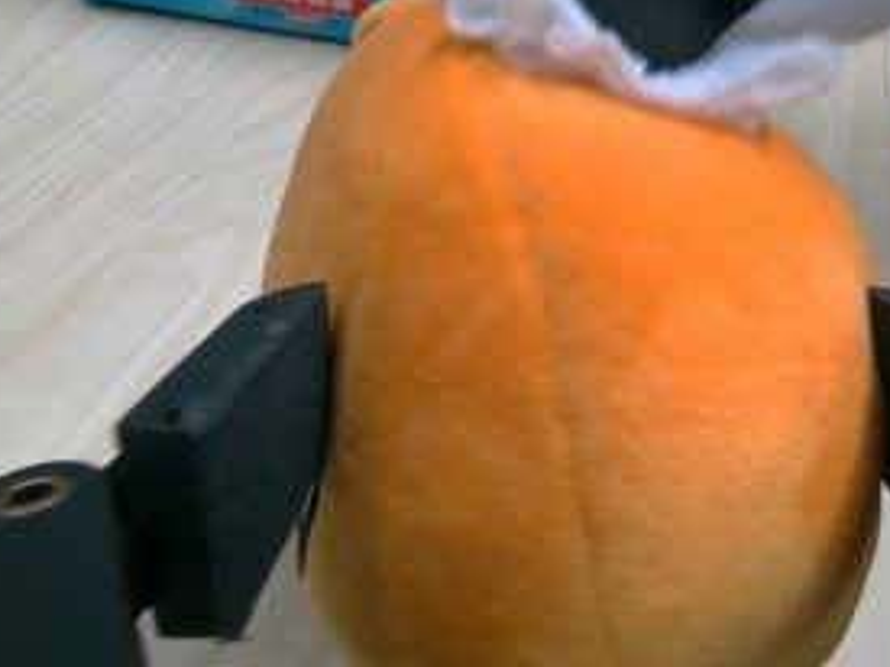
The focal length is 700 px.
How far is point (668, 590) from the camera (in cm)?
6.9
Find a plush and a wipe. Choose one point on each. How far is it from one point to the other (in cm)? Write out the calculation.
Plush: pixel (574, 377), depth ≈ 7.1 cm
Wipe: pixel (749, 37), depth ≈ 11.8 cm
Difference across the image ≈ 6.0 cm
Depth difference = 11.8 − 7.1 = 4.7 cm
Total distance = √(difference across the image² + depth difference²) = √(6.0² + 4.7²) = 7.6 cm
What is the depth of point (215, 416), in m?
0.06
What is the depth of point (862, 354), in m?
0.08
